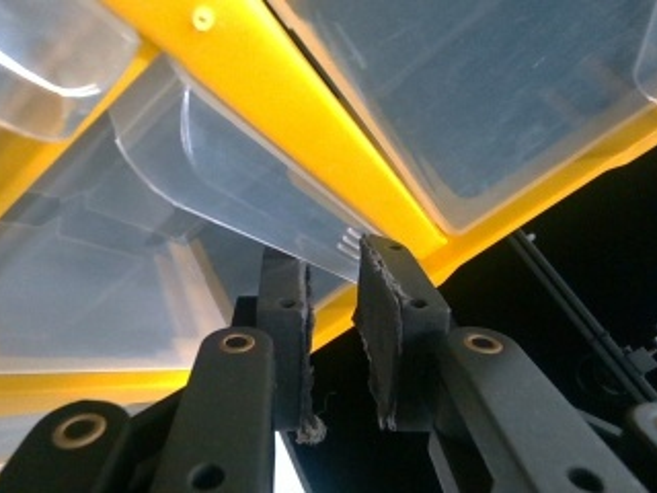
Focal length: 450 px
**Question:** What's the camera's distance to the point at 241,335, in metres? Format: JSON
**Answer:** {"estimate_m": 0.072}

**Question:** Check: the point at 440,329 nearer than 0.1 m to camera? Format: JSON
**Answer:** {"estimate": true}

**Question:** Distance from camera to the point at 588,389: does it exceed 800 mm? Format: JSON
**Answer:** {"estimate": true}

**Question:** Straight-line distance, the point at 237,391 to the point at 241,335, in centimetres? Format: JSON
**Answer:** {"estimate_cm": 1.3}

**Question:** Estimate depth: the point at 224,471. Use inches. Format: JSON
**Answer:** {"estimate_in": 1.9}

